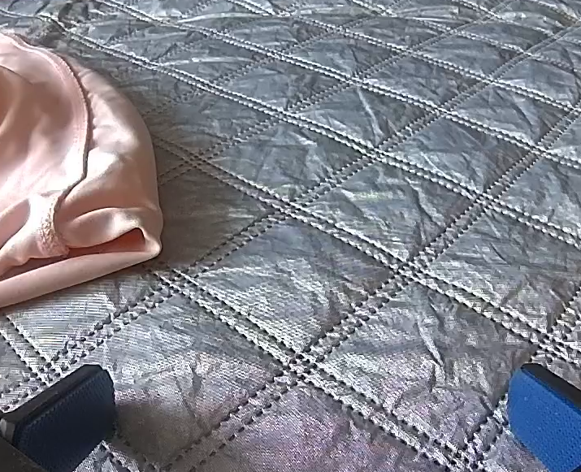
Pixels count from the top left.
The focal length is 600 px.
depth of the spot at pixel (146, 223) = 19.5 cm
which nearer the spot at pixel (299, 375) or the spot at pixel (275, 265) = The spot at pixel (299, 375)
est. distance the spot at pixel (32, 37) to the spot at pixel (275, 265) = 27.9 cm
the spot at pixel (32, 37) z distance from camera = 36.7 cm
